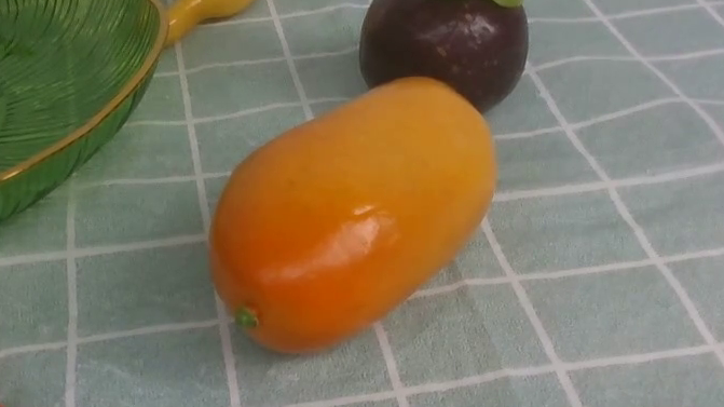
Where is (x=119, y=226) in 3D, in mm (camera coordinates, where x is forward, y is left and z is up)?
(351, 89, -8)

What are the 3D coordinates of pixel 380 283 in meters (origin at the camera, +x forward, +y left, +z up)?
(0.287, -0.005, -0.023)

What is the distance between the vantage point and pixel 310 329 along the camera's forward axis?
28.0 centimetres

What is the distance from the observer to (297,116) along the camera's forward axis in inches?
16.13

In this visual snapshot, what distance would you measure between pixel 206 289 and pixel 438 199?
3.33 inches

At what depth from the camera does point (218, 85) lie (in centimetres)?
42.7

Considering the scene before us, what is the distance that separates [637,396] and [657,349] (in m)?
0.022

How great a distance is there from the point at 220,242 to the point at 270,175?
2.6cm

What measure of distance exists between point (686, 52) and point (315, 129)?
0.213m

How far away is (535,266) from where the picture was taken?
34.1 cm

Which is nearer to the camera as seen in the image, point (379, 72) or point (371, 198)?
point (371, 198)

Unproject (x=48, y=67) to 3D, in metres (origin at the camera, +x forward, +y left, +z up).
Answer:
(0.430, 0.140, 0.061)

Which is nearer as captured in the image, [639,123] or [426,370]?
[426,370]

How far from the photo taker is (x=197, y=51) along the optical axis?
0.449 m

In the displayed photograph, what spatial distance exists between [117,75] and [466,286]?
17.1 cm

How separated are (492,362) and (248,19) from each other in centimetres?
23.6

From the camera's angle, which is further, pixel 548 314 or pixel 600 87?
pixel 600 87

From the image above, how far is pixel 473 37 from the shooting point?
37.1cm

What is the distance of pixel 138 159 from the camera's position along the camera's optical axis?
383 millimetres

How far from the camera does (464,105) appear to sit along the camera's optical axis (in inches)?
13.15

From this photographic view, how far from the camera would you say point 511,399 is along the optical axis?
0.964 feet
